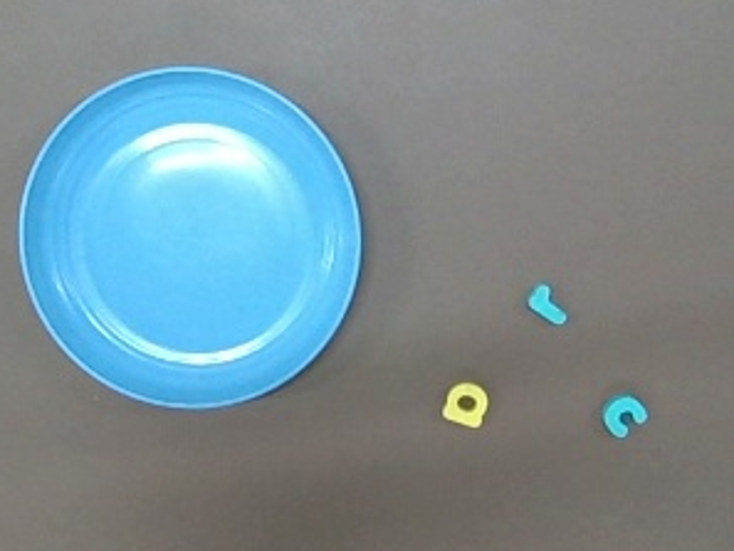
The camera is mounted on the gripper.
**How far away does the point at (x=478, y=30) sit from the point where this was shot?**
The point at (x=478, y=30) sits about 561 mm away.

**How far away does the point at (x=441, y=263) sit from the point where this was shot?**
The point at (x=441, y=263) sits about 578 mm away.

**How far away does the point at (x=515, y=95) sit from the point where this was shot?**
The point at (x=515, y=95) sits about 566 mm away.

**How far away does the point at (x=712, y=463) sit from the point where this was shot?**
The point at (x=712, y=463) sits about 595 mm away.

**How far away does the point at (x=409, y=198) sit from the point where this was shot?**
The point at (x=409, y=198) sits about 573 mm away.

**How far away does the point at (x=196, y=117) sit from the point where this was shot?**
The point at (x=196, y=117) sits about 558 mm away.

